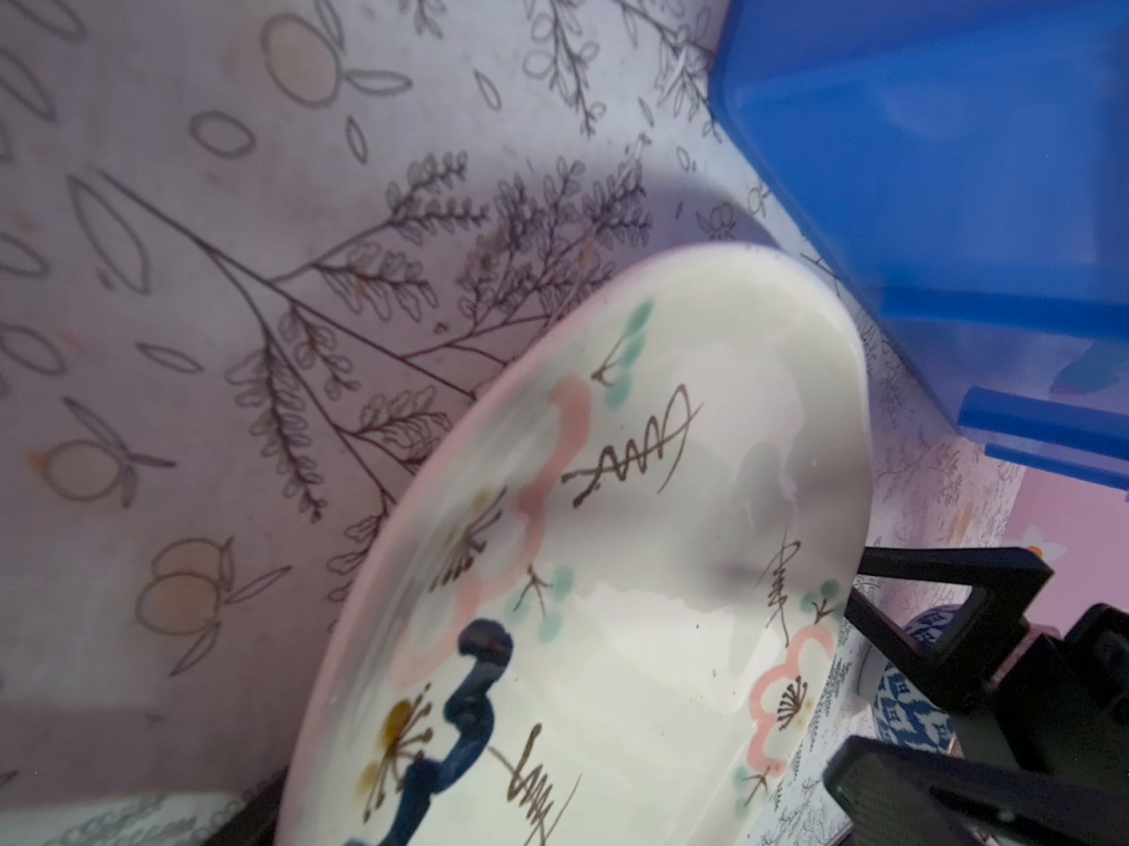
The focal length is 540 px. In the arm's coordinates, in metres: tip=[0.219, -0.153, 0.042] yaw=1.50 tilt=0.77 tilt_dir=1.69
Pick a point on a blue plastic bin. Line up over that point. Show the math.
Blue plastic bin: pixel (1076, 168)
Going straight down, the gripper lands at: (505, 708)
Gap right in the picture ≈ 0.080 m
Gap up in the picture ≈ 0.096 m
Picture right, in the arm's axes = (cos(yaw), sin(yaw)) = (cos(1.50), sin(1.50)) = (0.071, 0.997)
Picture up, in the arm's axes = (-sin(yaw), cos(yaw)) = (-0.997, 0.071)
Move = gap right · picture right + gap up · picture up = 0.080 · (0.071, 0.997) + 0.096 · (-0.997, 0.071) = (-0.090, 0.087) m
Goal = tip + move = (0.219, -0.153) + (-0.090, 0.087) = (0.129, -0.066) m
Length of the move = √((-0.090)² + 0.087²) = 0.125 m
Lined up before moving (within 0.02 m)? 0.125 ≥ 0.02, so no
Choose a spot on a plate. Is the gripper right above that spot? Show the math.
Plate: pixel (564, 707)
Going straight down, the gripper lands at: (505, 708)
Gap right in the picture ≈ 0.018 m
Gap up in the picture ≈ -0.012 m
Picture right, in the arm's axes = (cos(yaw), sin(yaw)) = (cos(1.50), sin(1.50)) = (0.071, 0.997)
Picture up, in the arm's axes = (-sin(yaw), cos(yaw)) = (-0.997, 0.071)
Move = gap right · picture right + gap up · picture up = 0.018 · (0.071, 0.997) + (-0.012) · (-0.997, 0.071) = (0.013, 0.017) m
Goal = tip + move = (0.219, -0.153) + (0.013, 0.017) = (0.232, -0.136) m
Length of the move = √(0.013² + 0.017²) = 0.021 m
Lined up (within 0.02 m)? 0.021 ≥ 0.02, so no
